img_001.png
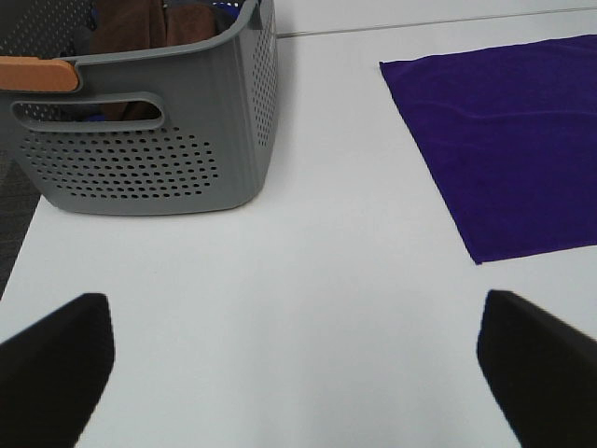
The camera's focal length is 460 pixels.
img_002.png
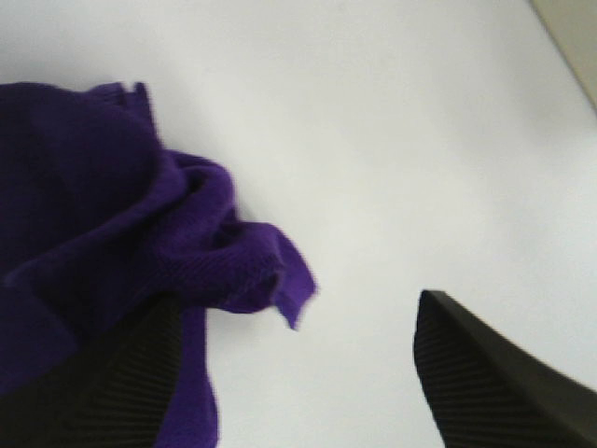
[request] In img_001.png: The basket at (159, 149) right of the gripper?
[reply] no
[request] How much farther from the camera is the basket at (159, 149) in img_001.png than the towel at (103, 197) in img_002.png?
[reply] 24.9cm
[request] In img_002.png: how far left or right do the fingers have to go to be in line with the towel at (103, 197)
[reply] left: 6.1cm
